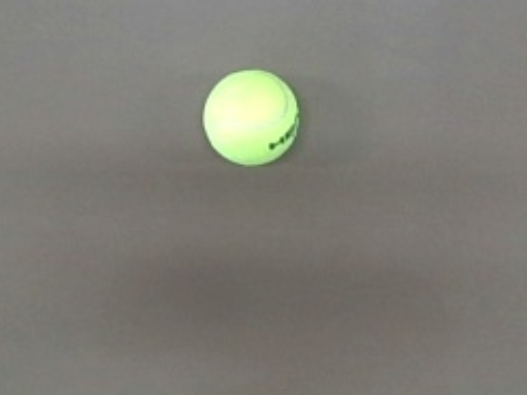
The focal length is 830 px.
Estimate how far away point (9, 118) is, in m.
0.612
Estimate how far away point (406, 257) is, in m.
0.629
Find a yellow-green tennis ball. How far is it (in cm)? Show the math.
Pixel: (252, 105)
Endpoints: (203, 118), (297, 118)
Apparent span = 297 - 203 = 94 px
Physical span ≈ 6.3 cm
Depth = focal length * physical span / apparent span = 830 * 6.3 / 94 = 55.6 cm
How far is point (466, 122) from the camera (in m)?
0.606
